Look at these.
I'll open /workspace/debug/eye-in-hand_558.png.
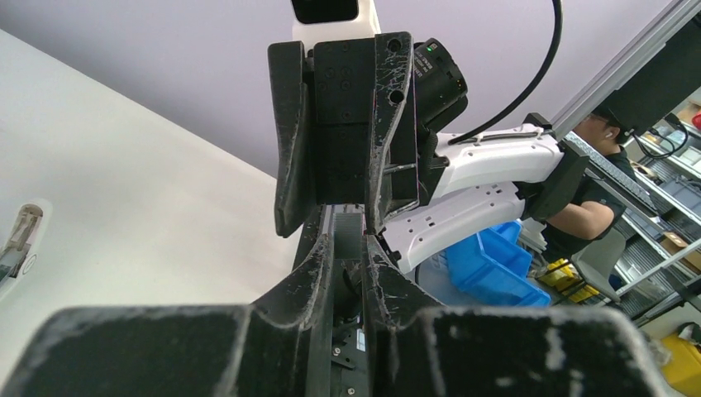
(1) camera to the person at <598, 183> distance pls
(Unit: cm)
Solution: 74.4 cm.
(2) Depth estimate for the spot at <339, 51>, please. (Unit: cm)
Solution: 21.4 cm.
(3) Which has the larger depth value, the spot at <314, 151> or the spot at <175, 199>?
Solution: The spot at <175, 199>.
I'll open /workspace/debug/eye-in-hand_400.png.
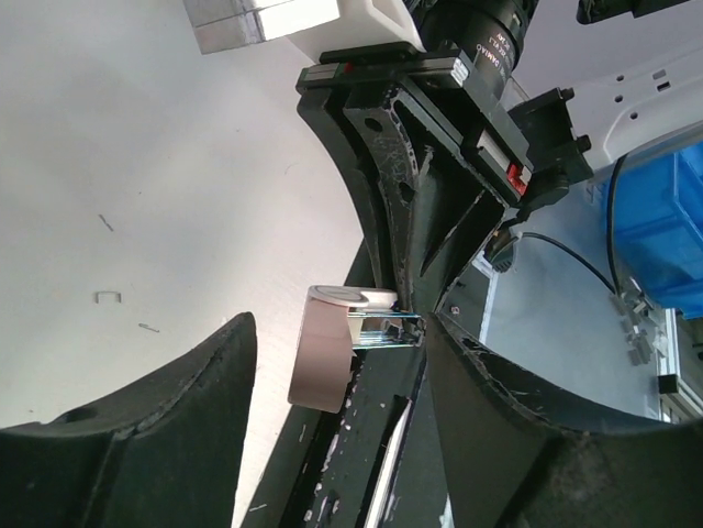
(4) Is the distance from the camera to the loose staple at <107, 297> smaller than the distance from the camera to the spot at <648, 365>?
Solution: Yes.
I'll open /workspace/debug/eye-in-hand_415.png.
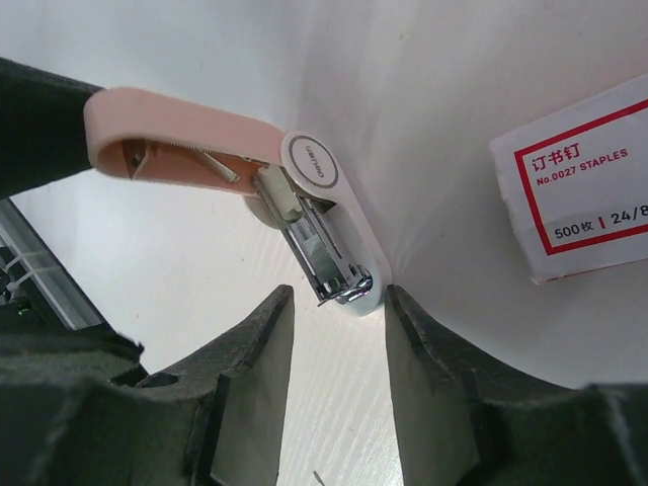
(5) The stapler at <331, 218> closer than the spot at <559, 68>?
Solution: No.
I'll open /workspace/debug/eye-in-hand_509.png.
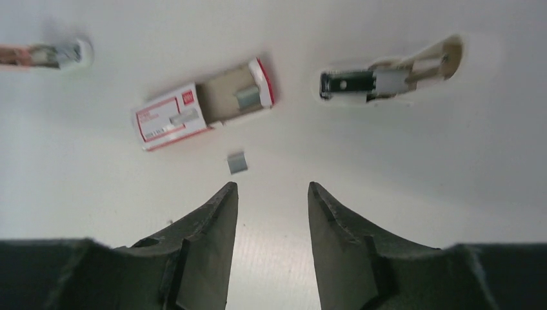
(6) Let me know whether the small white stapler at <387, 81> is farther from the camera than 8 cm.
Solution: Yes.
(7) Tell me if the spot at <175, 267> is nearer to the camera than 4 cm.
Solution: No.
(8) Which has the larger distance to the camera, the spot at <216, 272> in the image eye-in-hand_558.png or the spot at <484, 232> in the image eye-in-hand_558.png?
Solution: The spot at <484, 232> in the image eye-in-hand_558.png.
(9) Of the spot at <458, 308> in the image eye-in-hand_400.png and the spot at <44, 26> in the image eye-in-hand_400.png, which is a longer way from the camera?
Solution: The spot at <458, 308> in the image eye-in-hand_400.png.
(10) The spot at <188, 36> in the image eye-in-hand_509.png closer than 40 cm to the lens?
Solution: Yes.
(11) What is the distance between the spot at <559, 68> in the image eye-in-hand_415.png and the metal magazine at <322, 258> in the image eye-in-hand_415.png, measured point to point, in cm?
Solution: 8.4 cm.
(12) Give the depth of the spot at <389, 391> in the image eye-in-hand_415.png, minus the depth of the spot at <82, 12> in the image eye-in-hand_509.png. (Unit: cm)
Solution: -12.0 cm.
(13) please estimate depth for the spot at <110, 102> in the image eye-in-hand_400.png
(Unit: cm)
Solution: 31.4 cm.
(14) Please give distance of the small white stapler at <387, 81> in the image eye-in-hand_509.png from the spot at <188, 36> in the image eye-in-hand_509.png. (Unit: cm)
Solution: 16.9 cm.
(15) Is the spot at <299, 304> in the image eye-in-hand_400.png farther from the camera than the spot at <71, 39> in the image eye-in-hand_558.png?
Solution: No.
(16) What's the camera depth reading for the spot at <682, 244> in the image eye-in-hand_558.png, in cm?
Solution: 281.1 cm.
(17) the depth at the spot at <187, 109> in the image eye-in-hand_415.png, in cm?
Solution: 12.4 cm.
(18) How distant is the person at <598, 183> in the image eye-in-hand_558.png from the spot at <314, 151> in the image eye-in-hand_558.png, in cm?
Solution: 75.3 cm.
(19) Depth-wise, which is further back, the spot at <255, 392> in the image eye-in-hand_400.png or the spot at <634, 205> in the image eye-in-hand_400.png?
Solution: The spot at <634, 205> in the image eye-in-hand_400.png.
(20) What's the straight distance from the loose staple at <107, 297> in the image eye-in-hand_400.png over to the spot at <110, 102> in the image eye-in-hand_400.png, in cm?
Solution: 13.4 cm.
